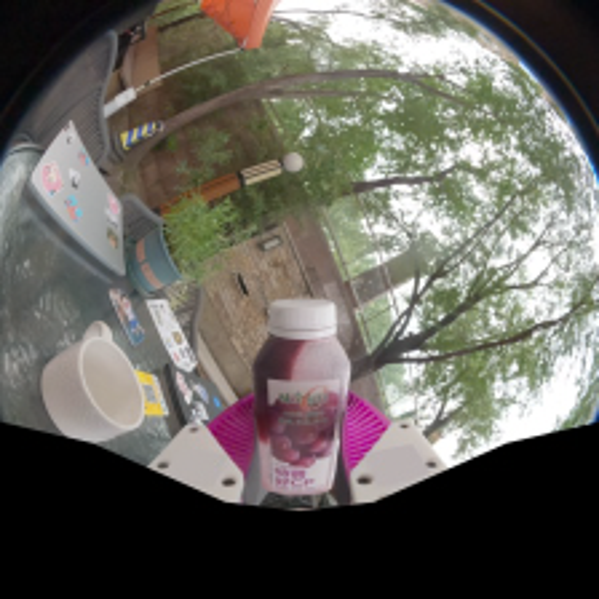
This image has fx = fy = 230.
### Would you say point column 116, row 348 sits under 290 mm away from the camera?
Yes.

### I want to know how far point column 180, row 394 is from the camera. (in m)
From where the picture was taken, point column 180, row 394 is about 0.397 m away.

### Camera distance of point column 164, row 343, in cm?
From the lens, point column 164, row 343 is about 48.0 cm away.

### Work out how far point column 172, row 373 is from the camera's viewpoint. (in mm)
Point column 172, row 373 is at a depth of 411 mm.

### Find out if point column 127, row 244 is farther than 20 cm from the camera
Yes.

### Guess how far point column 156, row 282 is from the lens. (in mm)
The depth of point column 156, row 282 is 443 mm.

